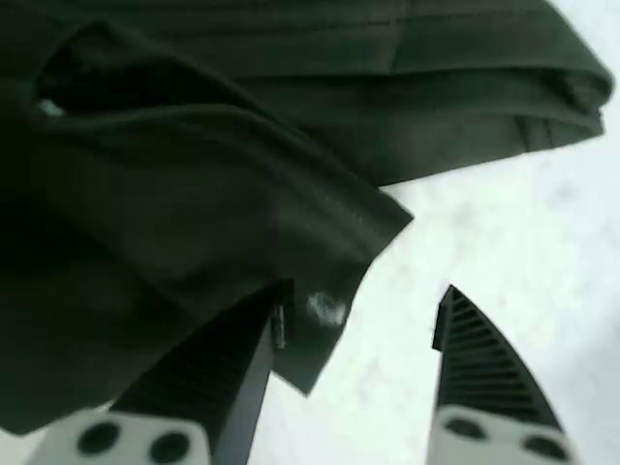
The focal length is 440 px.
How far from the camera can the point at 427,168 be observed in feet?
0.440

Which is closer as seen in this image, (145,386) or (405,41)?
(145,386)

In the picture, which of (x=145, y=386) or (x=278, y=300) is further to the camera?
(x=278, y=300)

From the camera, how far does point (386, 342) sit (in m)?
0.164

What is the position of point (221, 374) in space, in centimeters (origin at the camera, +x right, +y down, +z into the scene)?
(-2.1, 3.0, 9.4)

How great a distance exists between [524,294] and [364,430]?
0.086 metres

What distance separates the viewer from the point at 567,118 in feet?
0.404

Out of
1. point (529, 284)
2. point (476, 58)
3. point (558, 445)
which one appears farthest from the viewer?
point (529, 284)

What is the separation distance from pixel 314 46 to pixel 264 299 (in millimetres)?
71

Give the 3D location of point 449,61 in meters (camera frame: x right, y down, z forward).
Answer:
(0.034, -0.045, 0.116)

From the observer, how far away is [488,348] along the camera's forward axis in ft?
0.326

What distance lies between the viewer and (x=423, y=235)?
14.6 centimetres

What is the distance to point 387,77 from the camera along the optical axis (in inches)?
4.66

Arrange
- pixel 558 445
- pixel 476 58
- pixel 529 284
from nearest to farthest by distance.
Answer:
pixel 558 445 < pixel 476 58 < pixel 529 284

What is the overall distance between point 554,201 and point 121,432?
5.24 inches

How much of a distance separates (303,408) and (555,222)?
0.387ft

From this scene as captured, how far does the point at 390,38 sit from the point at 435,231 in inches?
2.43

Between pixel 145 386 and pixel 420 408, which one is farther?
pixel 420 408

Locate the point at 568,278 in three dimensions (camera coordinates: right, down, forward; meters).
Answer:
(0.084, 0.016, 0.149)

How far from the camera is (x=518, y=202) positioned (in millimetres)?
139

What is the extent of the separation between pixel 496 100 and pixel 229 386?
9.9 centimetres

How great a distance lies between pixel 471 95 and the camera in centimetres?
11.8

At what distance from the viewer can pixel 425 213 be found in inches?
5.62
